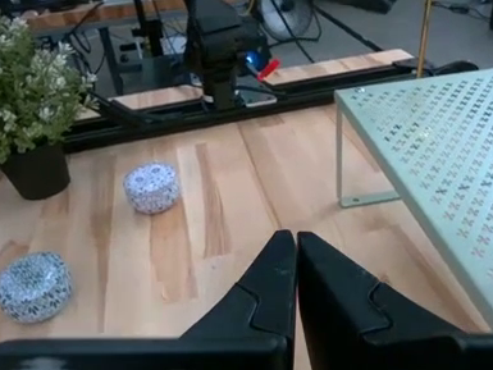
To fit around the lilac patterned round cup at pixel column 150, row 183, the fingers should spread 6 centimeters.
